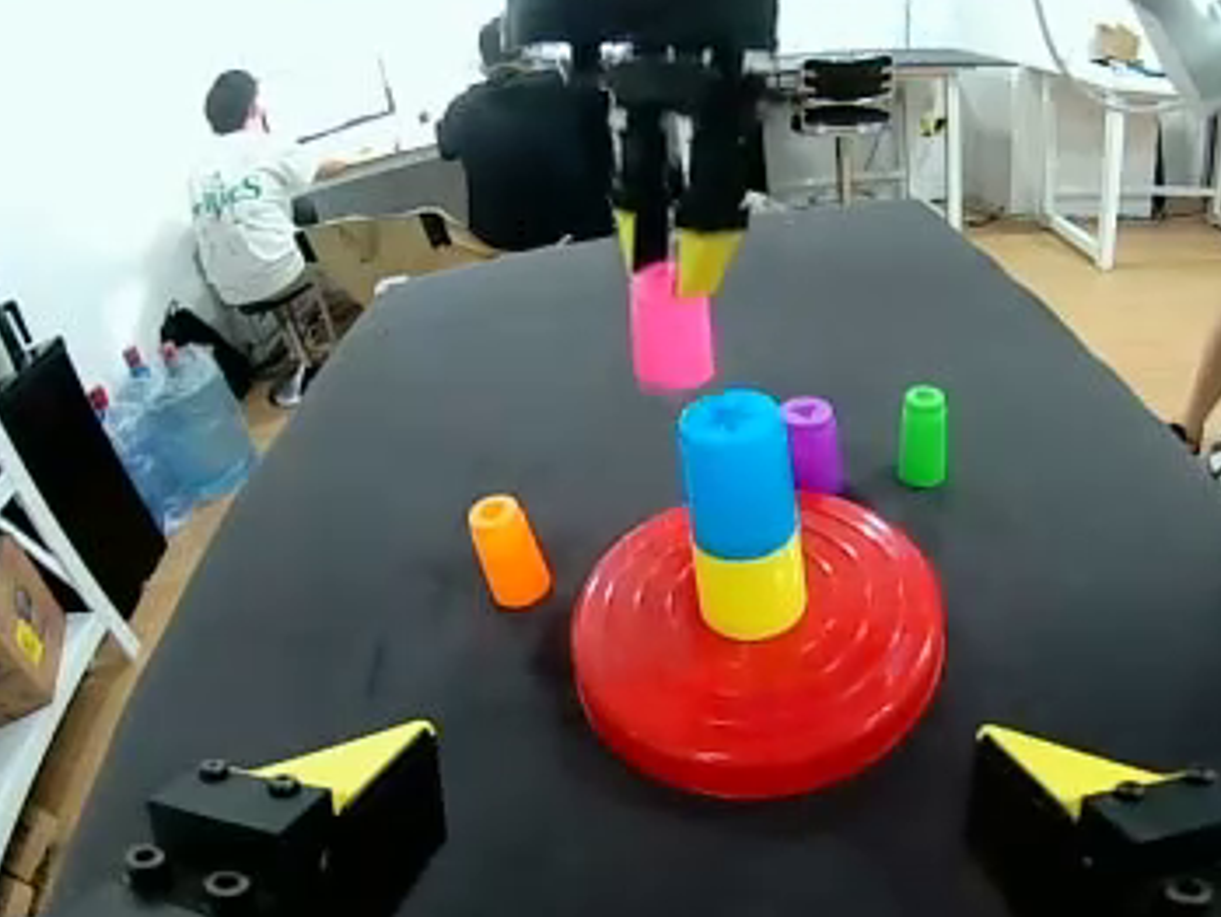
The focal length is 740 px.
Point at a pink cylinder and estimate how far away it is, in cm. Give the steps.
Position in the image: (673, 327)
Opposite edges: (671, 264), (671, 390)
Size in the image = 390 − 264 = 126 px
True size ≈ 6.1 cm
Distance = focal length × true size / size in the image = 740 × 6.1 / 126 = 35.8 cm
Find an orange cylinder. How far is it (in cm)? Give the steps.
Position in the image: (509, 554)
Opposite edges: (483, 499), (530, 604)
Size in the image = √((530 − 483)² + (604 − 499)²) = 115 px
True size ≈ 6.0 cm
Distance = focal length × true size / size in the image = 740 × 6.0 / 115 = 38.6 cm
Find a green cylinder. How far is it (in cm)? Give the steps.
Position in the image: (921, 467)
Opposite edges: (923, 386), (923, 484)
Size in the image = 484 − 386 = 98 px
True size ≈ 5.5 cm
Distance = focal length × true size / size in the image = 740 × 5.5 / 98 = 41.5 cm
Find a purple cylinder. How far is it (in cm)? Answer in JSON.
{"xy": [813, 432], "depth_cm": 38.6}
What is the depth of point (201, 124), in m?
2.150
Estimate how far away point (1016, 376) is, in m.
0.500
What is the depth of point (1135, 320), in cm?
209.6
